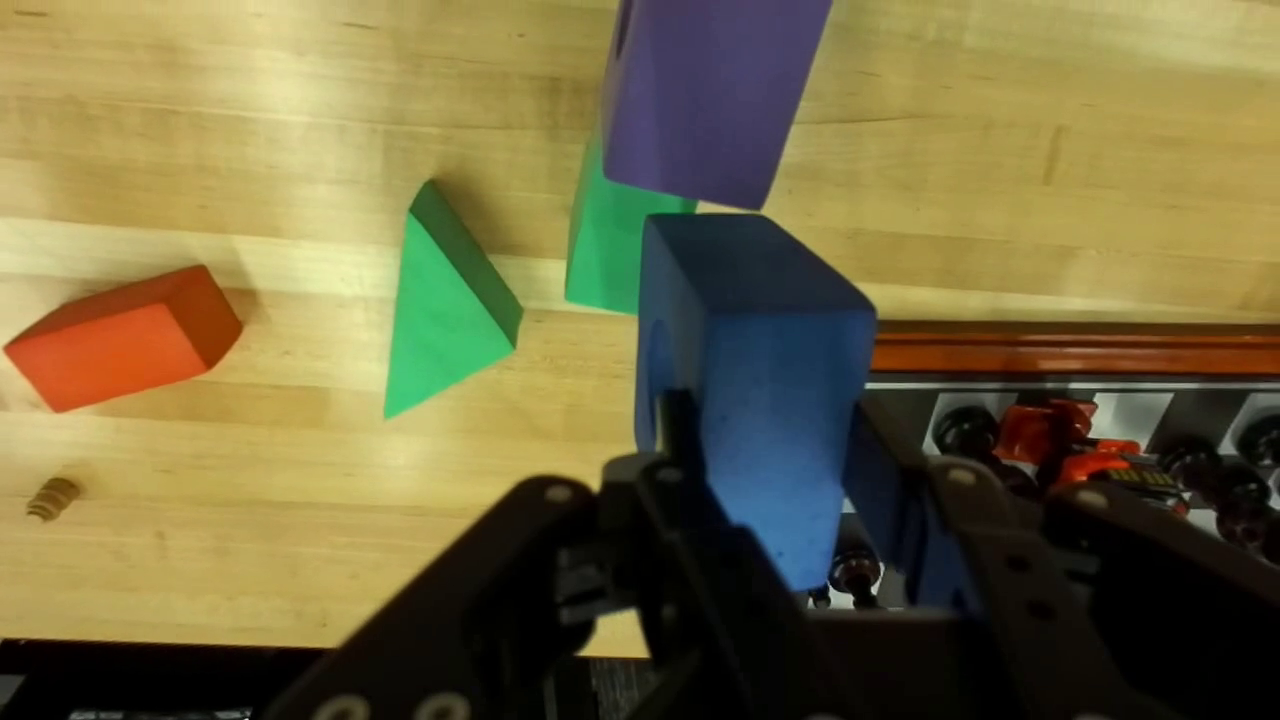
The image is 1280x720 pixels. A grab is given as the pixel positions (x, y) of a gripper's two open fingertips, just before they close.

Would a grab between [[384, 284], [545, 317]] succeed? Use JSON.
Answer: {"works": true}

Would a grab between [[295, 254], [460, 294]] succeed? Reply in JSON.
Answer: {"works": false, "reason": "finger_hits_object"}

